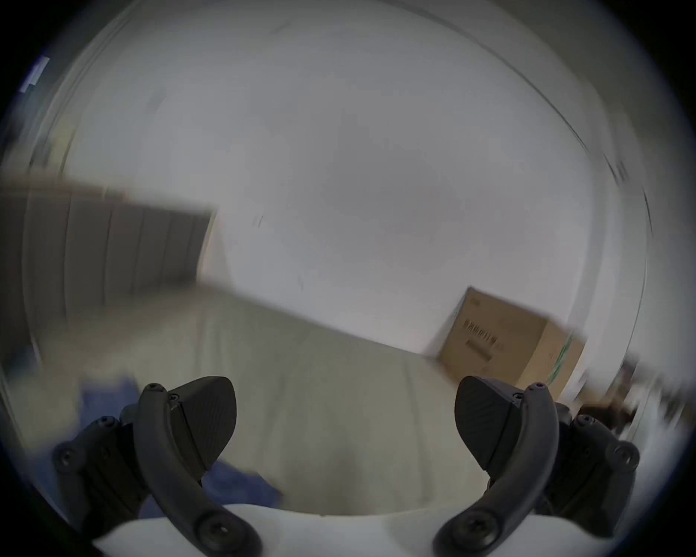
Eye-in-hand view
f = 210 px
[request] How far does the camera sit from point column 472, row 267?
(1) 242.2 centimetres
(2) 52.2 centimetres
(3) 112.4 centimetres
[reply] (3)
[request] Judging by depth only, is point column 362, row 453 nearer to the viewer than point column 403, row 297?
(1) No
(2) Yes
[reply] (2)
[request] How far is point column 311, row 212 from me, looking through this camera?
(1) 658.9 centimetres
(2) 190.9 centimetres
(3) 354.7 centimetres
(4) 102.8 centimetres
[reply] (4)
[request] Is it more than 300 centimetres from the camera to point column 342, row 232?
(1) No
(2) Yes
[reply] (1)
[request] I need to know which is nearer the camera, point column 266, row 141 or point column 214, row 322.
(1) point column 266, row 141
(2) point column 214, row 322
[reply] (2)
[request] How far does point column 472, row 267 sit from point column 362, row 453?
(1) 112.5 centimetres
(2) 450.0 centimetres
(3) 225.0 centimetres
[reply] (1)
